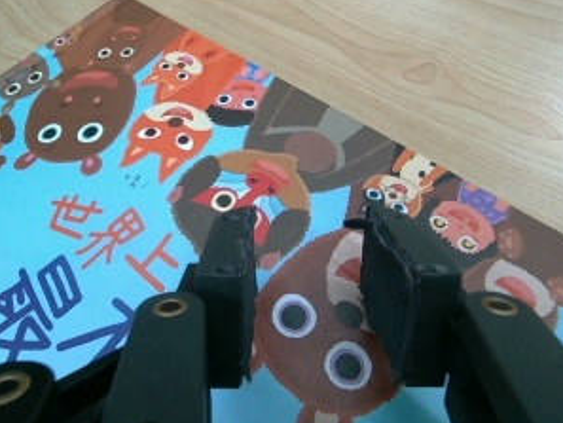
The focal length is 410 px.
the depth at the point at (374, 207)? 9.2 cm, roughly.
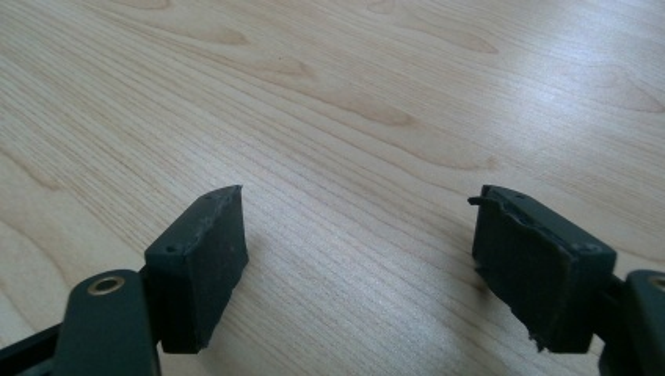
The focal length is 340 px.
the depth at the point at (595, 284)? 6.2 cm, roughly.
